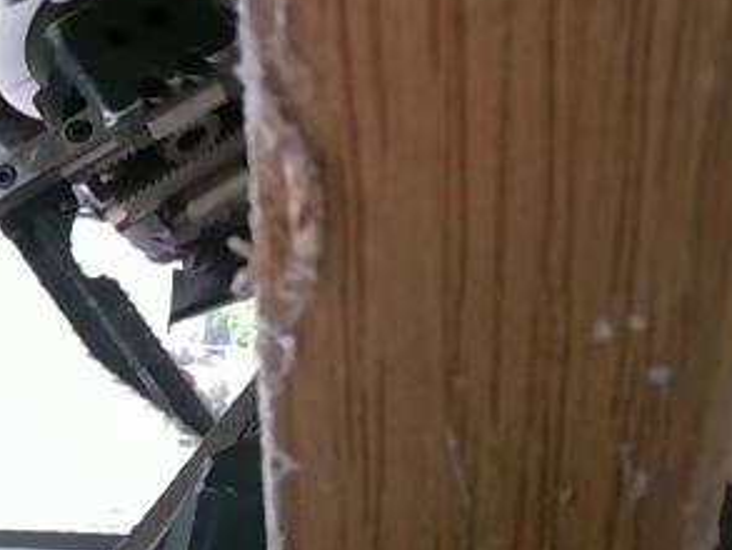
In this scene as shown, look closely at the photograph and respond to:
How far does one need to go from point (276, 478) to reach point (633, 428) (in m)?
0.02

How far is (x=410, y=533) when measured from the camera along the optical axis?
59 mm

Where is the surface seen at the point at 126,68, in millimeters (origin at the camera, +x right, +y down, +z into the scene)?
(-48, -41, 204)

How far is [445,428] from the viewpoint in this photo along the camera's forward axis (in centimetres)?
5.8

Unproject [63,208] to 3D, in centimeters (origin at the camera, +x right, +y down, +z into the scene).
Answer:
(-6.5, -1.4, 21.4)

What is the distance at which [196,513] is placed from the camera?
0.08 metres

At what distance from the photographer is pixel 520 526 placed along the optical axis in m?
0.06

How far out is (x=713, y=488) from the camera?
6.0 cm

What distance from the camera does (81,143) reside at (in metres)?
0.21

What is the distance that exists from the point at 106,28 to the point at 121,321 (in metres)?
0.06

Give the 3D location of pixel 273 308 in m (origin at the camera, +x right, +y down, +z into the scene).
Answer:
(-0.005, 0.002, 0.057)

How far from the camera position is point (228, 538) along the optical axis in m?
0.07

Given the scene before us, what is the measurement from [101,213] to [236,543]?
153 millimetres

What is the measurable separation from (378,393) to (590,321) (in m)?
0.01

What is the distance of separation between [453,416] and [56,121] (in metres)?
0.17

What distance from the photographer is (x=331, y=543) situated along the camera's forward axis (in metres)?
0.06

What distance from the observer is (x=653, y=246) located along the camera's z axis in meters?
0.06
